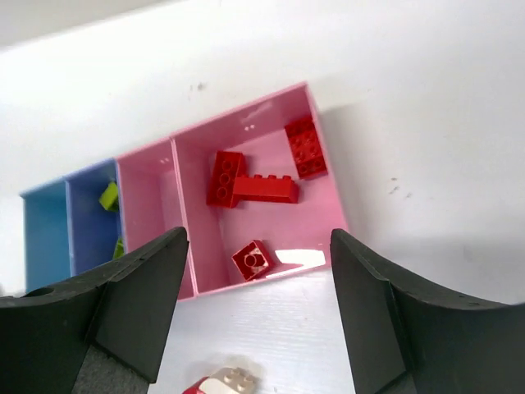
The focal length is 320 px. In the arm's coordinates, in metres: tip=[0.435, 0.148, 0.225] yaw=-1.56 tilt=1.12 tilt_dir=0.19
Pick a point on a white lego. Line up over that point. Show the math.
White lego: pixel (228, 381)
Where the gripper would land: (332, 252)
Offset right in the image ≈ -0.104 m
Offset up in the image ≈ -0.127 m
Image right, in the arm's axes = (cos(yaw), sin(yaw)) = (cos(-1.56), sin(-1.56)) = (0.011, -1.000)
Image up, in the arm's axes = (-sin(yaw), cos(yaw)) = (1.000, 0.011)
Move = offset right · image right + offset up · image up = -0.104 · (0.011, -1.000) + (-0.127) · (1.000, 0.011) = (-0.128, 0.103) m
Target = tip + move = (0.435, 0.148) + (-0.128, 0.103) = (0.307, 0.251) m
Length of the move = √((-0.128)² + 0.103²) = 0.164 m
Lined up to begin with (within 0.02 m)? 0.164 ≥ 0.02, so no
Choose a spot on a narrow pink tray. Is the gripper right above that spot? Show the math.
Narrow pink tray: pixel (165, 176)
Where the gripper would land: (332, 252)
Offset right in the image ≈ -0.207 m
Offset up in the image ≈ 0.098 m
Image right, in the arm's axes = (cos(yaw), sin(yaw)) = (cos(-1.56), sin(-1.56)) = (0.011, -1.000)
Image up, in the arm's axes = (-sin(yaw), cos(yaw)) = (1.000, 0.011)
Move = offset right · image right + offset up · image up = -0.207 · (0.011, -1.000) + 0.098 · (1.000, 0.011) = (0.096, 0.208) m
Target = tip + move = (0.435, 0.148) + (0.096, 0.208) = (0.531, 0.356) m
Length of the move = √(0.096² + 0.208²) = 0.229 m
Lined up (within 0.02 m)? 0.229 ≥ 0.02, so no
